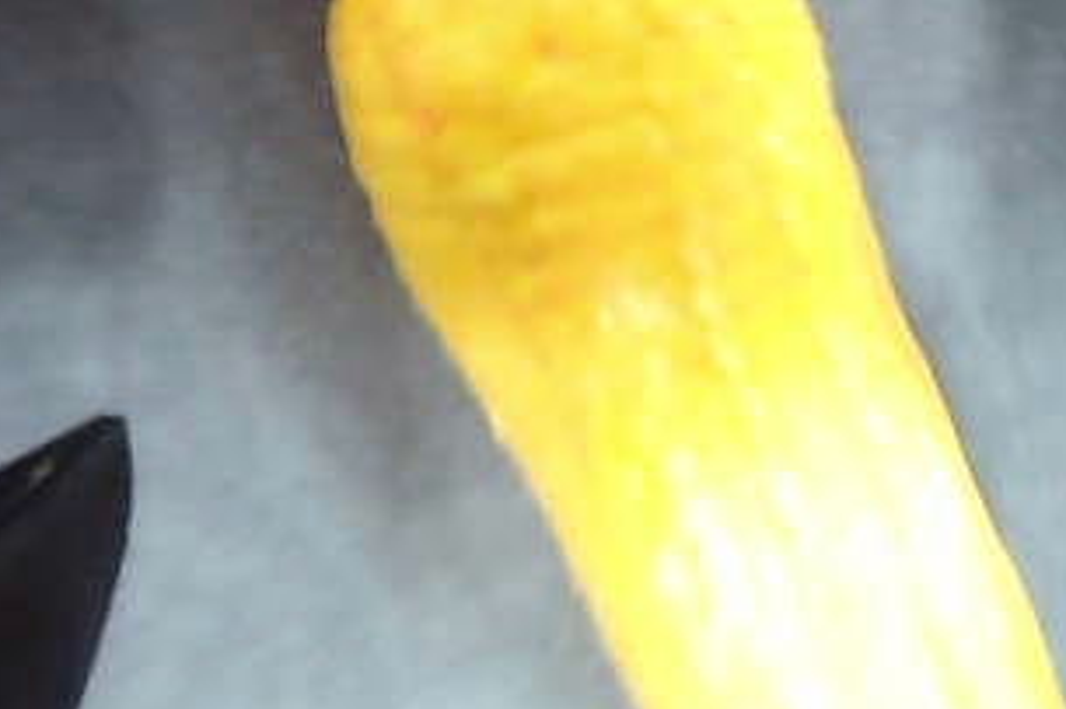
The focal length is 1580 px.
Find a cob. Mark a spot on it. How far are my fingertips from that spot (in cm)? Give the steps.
Where the fingertips would meet: pixel (668, 459), depth ~ 13.3 cm
Cob: pixel (679, 385), depth ~ 13.8 cm
Forward = object depth - fingertip depth = 13.8 - 13.3 = 0.5 cm
Right of the fingertips ~ 0.1 cm
Down from the fingertips ~ -0.5 cm
Straight-line distance = sqrt(forward**2 + right**2 + down**2) = sqrt(0.5**2 + 0.1**2 + (-0.5)**2) = 0.7 cm
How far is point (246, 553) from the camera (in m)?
0.167
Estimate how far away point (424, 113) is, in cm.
13.9
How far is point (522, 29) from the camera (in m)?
0.135
